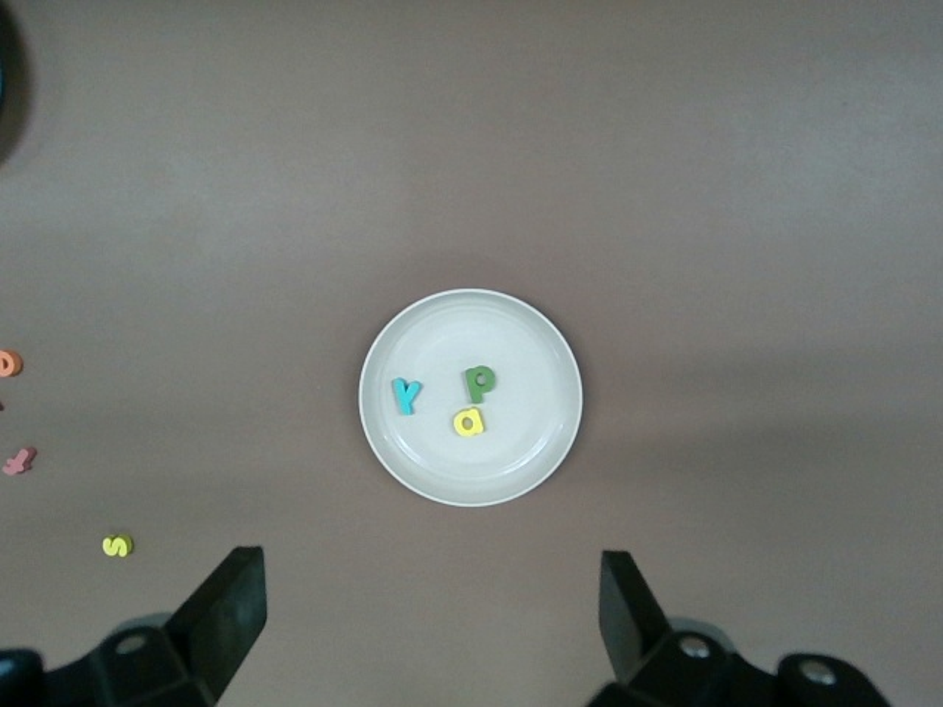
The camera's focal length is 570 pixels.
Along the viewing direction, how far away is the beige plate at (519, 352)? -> The beige plate at (519, 352) sits 514 mm from the camera.
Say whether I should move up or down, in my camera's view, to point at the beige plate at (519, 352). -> To line up on the beige plate at (519, 352), the camera view shows the gripper should go up.
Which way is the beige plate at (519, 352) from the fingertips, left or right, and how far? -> The left/right gap between the gripper fingers and the beige plate at (519, 352) measures 54 mm right.
